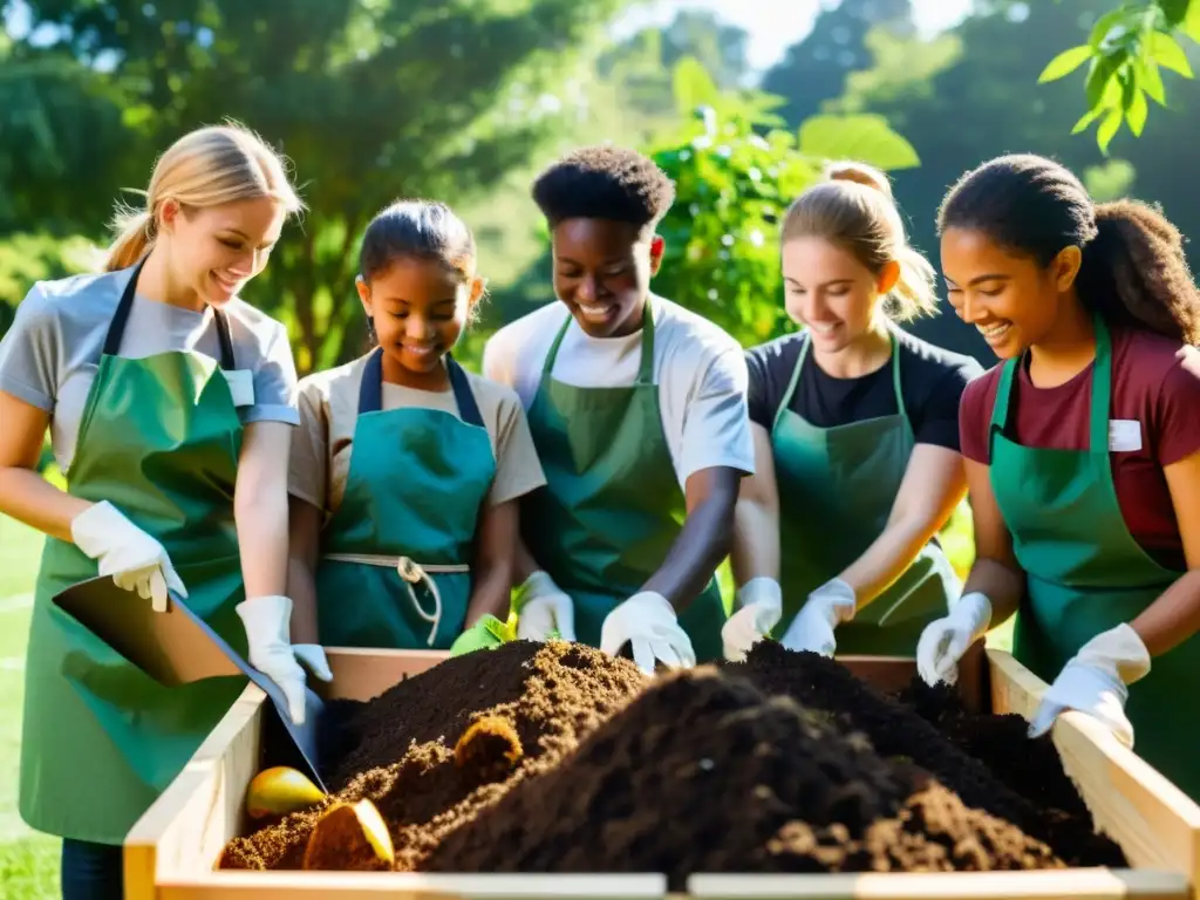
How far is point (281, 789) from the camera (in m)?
1.485
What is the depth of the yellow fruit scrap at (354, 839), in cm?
127.9
